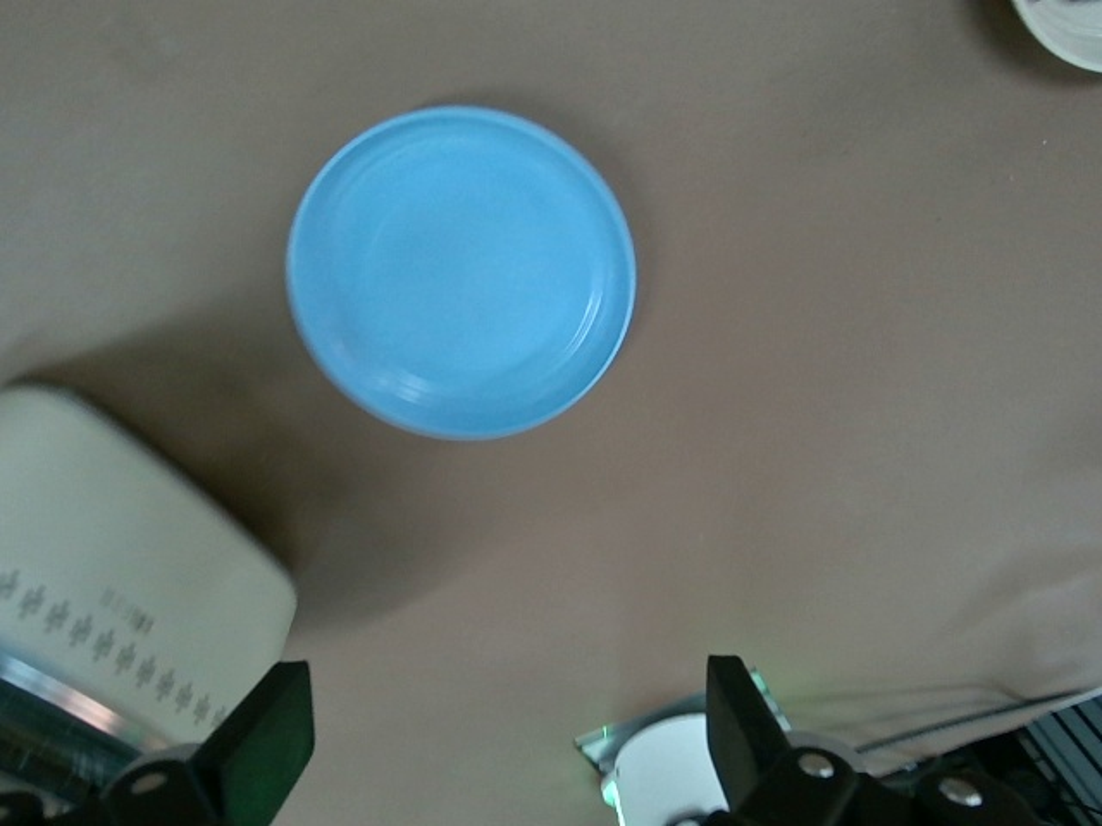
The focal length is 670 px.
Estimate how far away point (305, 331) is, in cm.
39.8
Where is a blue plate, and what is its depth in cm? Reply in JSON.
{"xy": [460, 258], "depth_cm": 39.6}
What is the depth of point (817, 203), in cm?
40.4
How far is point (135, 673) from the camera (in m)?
0.35
